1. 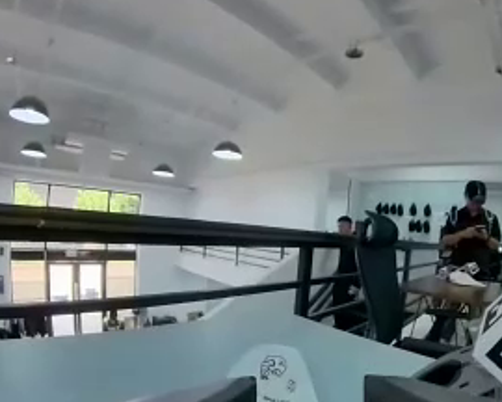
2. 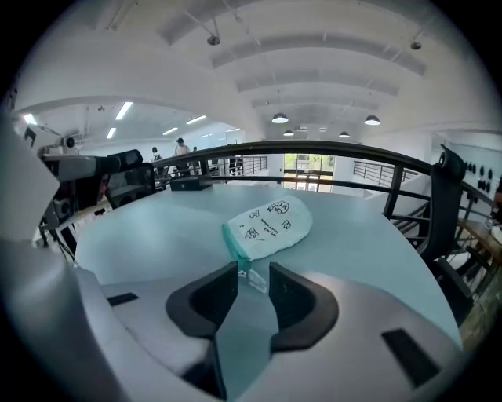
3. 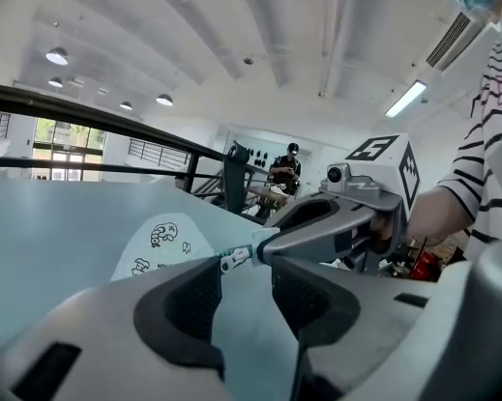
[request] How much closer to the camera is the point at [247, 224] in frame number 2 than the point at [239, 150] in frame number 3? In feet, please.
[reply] 3.1 feet
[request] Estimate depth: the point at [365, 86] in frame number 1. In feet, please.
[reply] ~15.4 feet
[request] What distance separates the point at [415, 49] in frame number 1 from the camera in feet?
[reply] ~11.2 feet
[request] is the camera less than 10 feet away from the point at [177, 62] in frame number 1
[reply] no
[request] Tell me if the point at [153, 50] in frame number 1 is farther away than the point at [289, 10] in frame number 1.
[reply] yes
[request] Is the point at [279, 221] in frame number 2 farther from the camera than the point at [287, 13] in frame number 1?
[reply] no
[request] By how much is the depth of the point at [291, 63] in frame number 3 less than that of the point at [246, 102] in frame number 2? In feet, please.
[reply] 5.1 feet
